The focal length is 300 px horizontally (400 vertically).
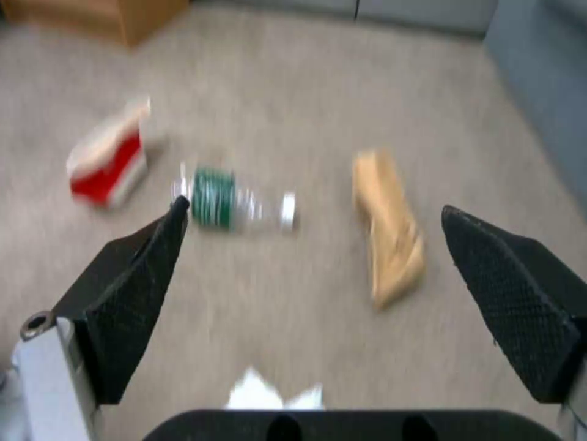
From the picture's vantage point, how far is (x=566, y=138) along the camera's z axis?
52.9 centimetres

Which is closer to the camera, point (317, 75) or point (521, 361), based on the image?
point (521, 361)

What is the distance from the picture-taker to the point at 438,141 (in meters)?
0.562

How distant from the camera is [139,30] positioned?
30.07 inches

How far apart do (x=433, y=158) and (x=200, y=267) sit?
0.416 meters

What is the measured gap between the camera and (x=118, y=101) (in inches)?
23.72

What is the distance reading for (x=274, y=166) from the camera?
496 millimetres

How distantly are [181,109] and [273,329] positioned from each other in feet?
1.371

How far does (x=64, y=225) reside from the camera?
407 mm

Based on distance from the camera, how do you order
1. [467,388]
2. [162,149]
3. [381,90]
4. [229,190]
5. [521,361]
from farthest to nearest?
[381,90], [162,149], [229,190], [467,388], [521,361]

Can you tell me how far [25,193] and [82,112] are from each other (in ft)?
0.595

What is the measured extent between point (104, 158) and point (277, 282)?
281 mm

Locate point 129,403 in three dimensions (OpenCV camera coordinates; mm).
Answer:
(-153, 129, 277)

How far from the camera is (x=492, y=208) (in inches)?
18.00

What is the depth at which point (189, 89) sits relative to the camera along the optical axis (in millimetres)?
638

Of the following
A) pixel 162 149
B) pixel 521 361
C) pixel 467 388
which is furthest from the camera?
pixel 162 149

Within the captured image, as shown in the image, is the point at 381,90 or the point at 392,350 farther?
the point at 381,90

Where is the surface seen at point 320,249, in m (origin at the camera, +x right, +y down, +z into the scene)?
(0.035, 0.029, 0.394)

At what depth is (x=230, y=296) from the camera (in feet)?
1.141

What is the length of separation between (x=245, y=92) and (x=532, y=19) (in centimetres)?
64.9

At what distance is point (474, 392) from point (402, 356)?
0.071 meters

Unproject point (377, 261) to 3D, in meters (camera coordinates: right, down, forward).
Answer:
(0.099, 0.036, 0.354)

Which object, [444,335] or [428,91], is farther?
[428,91]
